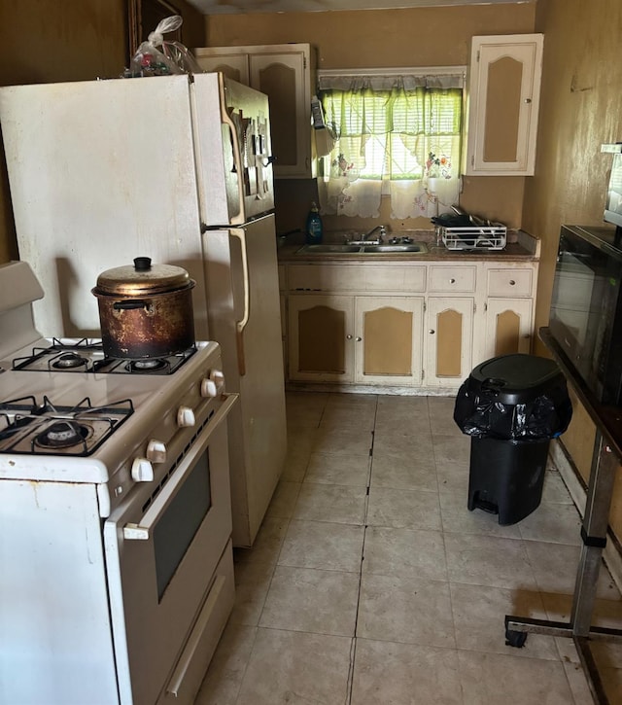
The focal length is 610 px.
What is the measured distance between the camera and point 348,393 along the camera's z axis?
12.8 ft

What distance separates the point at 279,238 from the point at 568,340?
8.37 feet

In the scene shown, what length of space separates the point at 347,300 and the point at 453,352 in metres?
0.72

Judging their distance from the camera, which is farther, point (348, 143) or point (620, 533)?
point (348, 143)

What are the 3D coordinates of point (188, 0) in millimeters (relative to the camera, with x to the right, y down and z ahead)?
(-723, -2070, 3574)

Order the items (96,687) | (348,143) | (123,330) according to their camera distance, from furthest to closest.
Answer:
(348,143)
(123,330)
(96,687)

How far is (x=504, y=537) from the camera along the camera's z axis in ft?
7.86

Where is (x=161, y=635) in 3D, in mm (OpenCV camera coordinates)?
(-328, 623, 1337)

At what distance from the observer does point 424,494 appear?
8.86 ft

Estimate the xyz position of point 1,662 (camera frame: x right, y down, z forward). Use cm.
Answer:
(-61, 61, 120)

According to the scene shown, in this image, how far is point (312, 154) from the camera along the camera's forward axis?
3766mm

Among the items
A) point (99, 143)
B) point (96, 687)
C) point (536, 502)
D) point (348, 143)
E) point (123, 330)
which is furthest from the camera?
point (348, 143)

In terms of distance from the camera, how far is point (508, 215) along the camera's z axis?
397cm

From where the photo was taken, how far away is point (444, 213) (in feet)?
13.1

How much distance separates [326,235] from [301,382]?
3.39ft

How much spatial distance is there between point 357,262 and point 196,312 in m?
1.77

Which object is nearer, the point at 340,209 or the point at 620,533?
the point at 620,533

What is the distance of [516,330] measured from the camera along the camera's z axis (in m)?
3.59

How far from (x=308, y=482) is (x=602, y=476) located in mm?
1427

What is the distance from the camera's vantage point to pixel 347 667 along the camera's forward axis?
5.82ft

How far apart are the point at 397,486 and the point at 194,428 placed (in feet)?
4.96

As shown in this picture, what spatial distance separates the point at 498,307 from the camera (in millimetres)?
3564
